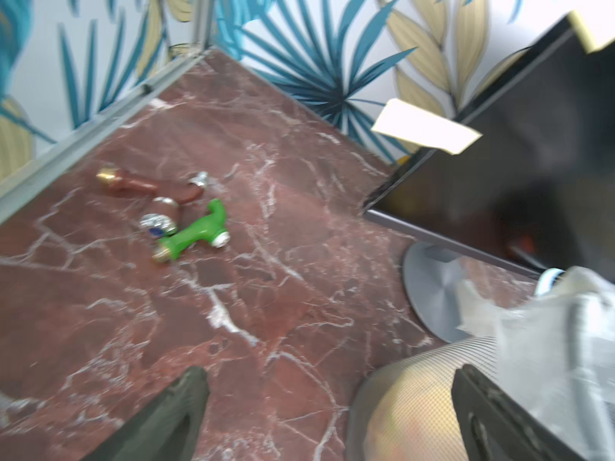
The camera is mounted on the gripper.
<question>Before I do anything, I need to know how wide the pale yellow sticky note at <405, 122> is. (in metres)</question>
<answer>0.021 m</answer>
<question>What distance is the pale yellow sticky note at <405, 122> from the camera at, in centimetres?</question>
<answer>15.2 cm</answer>
